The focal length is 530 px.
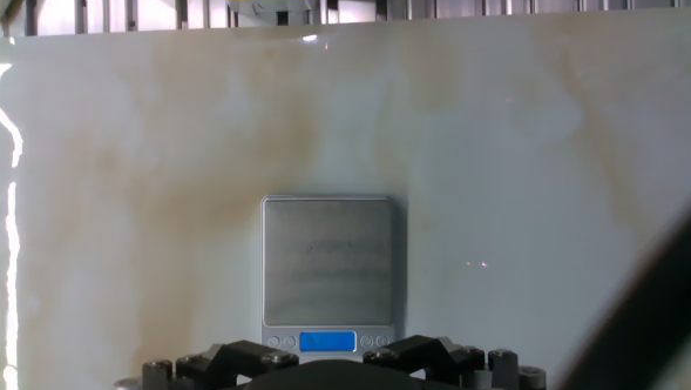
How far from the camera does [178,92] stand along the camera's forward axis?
0.423m

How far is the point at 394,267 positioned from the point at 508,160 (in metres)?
0.126

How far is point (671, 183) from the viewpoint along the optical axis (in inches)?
17.12

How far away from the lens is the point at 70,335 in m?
0.420

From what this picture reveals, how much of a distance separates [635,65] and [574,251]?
0.523ft

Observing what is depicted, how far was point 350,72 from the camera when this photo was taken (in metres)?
0.428

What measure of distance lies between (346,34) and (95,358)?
0.326 m

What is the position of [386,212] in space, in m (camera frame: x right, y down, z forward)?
(0.033, 0.013, 0.419)

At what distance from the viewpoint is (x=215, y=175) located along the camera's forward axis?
424 millimetres

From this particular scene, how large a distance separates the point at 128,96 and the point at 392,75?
0.212 m

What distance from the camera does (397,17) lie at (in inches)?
17.03

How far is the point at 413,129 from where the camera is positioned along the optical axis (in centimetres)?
42.9

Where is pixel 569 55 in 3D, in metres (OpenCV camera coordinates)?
(0.181, -0.113, 0.433)

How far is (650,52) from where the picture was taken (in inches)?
17.14

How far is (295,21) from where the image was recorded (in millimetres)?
430

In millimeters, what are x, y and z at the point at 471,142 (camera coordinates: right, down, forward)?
(102, -42, 430)

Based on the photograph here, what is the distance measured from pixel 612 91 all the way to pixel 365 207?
0.222m

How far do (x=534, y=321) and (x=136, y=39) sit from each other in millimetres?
390
